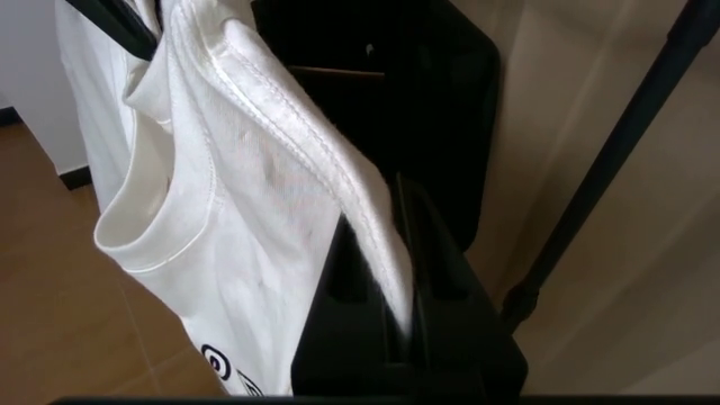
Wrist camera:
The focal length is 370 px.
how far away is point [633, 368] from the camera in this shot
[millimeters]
~662 mm
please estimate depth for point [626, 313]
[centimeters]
~60.8 cm
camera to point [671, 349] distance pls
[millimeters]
~580 mm
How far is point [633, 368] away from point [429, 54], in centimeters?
~68.6 cm
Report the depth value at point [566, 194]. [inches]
~23.6 in
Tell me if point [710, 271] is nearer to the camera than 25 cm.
No
